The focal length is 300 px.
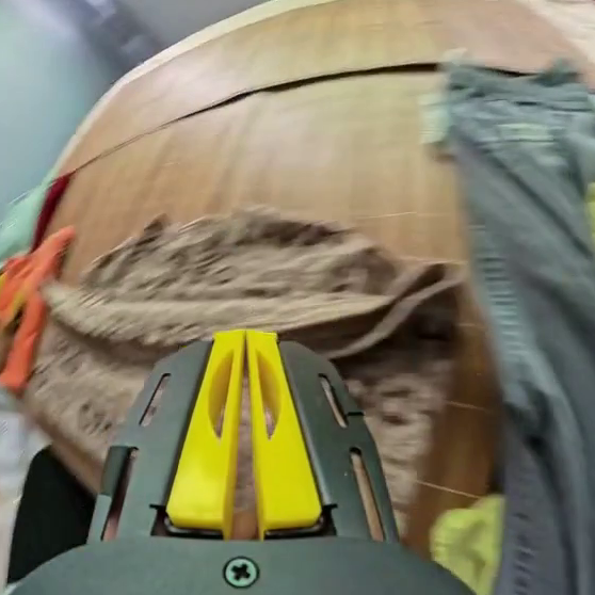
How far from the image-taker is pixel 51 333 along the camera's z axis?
1.257ft

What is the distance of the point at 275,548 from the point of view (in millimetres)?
41

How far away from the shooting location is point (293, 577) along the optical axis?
0.036 m

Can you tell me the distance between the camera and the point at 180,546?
3.8 cm

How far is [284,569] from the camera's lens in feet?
0.122
